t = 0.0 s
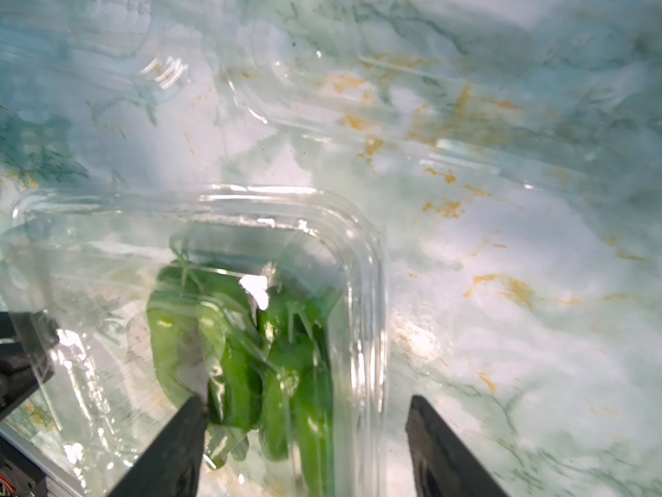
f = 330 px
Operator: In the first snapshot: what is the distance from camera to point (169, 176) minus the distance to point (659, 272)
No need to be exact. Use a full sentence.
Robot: The depth of point (169, 176) minus the depth of point (659, 272) comes out to 0.03 m.
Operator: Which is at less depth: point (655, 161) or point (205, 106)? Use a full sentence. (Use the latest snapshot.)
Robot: Of the two, point (655, 161) and point (205, 106), the one nearest the camera is point (655, 161).
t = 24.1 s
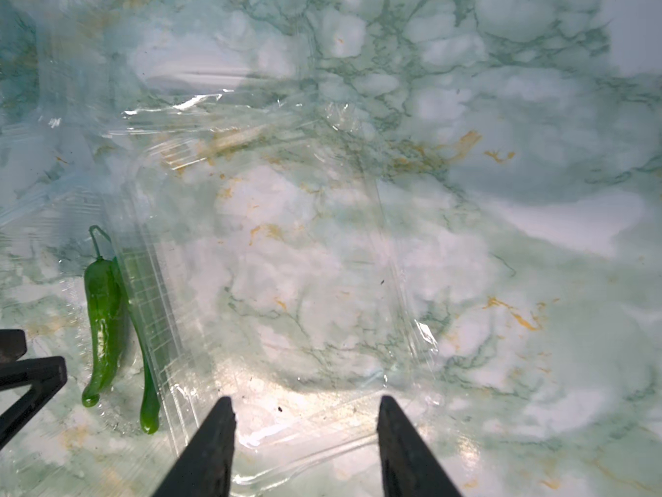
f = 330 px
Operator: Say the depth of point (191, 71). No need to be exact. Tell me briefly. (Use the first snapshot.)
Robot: Measured from the camera, point (191, 71) is 0.13 m away.
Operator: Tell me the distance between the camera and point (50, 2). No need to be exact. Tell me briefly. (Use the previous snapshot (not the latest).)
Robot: The depth at point (50, 2) is 0.14 m.
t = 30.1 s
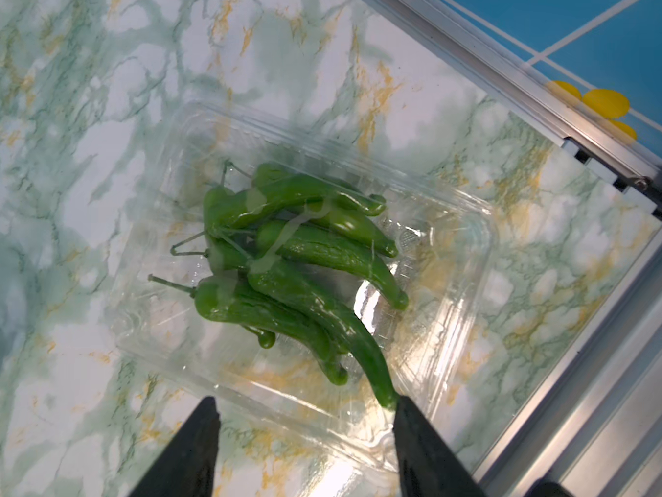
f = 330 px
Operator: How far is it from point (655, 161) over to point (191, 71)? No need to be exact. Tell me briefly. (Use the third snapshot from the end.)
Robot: Between point (655, 161) and point (191, 71), the distance is 0.16 m.
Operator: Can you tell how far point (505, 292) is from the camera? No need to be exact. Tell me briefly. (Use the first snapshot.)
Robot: Looking through the camera, point (505, 292) is about 0.13 m away.
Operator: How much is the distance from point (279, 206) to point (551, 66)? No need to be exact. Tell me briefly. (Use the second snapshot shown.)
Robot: The estimated distance from point (551, 66) to point (279, 206) is 0.15 m.
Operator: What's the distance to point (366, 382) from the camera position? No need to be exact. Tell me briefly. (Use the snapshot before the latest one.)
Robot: From the lens, point (366, 382) is about 0.20 m away.
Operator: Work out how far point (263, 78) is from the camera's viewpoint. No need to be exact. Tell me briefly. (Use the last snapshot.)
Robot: The camera is separated from point (263, 78) by 0.21 m.
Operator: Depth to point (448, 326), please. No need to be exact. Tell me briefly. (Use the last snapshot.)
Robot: Point (448, 326) is at a depth of 0.22 m.
